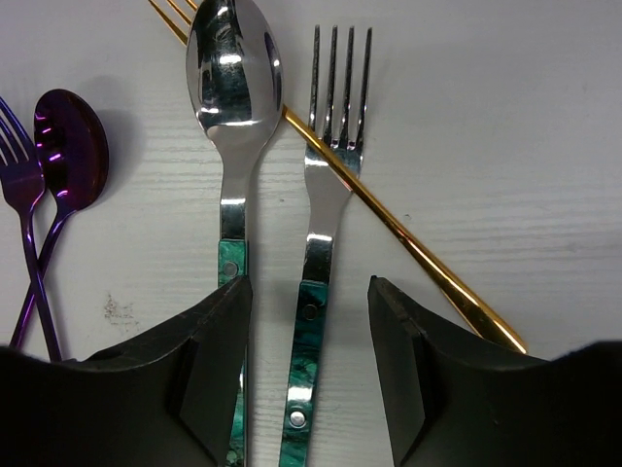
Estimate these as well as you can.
After a 180-degree roll of the camera about its lens axis, is the gold fork at <484, 321> pictured to the right or left of the teal-handled fork at <328, 195>? Answer: Left.
To crop away whatever lies beyond the gold fork at <484, 321>, on the side opposite the teal-handled fork at <328, 195>, which edge of the image would you trim, right or left? Answer: Right.
